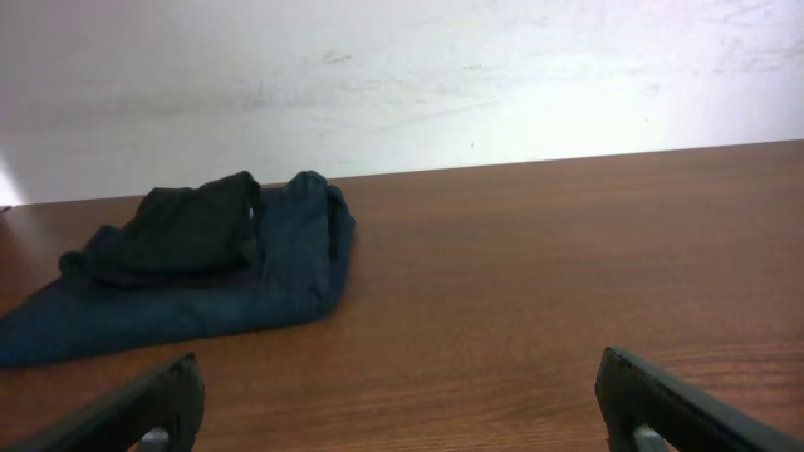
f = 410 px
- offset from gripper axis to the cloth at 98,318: left by 24.2 centimeters, down by 13.5 centimeters
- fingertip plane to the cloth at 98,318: 18.5 centimeters
